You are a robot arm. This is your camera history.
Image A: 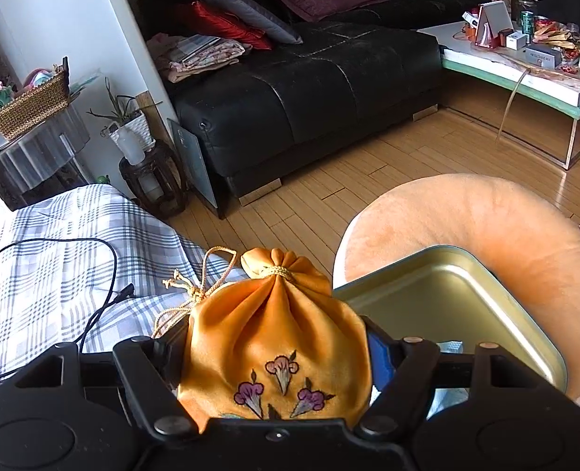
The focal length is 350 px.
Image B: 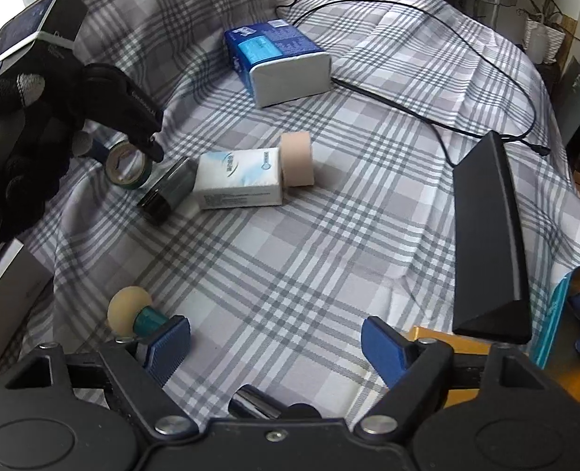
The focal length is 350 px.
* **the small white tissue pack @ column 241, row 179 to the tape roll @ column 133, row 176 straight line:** 4.1 in
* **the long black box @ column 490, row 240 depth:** 8.5 in
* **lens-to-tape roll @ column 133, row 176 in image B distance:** 11.8 in
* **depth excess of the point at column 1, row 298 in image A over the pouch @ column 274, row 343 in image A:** 14.1 in
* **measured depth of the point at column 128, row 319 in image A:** 15.1 in
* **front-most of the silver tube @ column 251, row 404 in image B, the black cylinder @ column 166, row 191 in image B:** the silver tube
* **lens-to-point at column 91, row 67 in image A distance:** 37.6 in
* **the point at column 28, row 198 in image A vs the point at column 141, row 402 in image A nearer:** the point at column 141, row 402 in image A
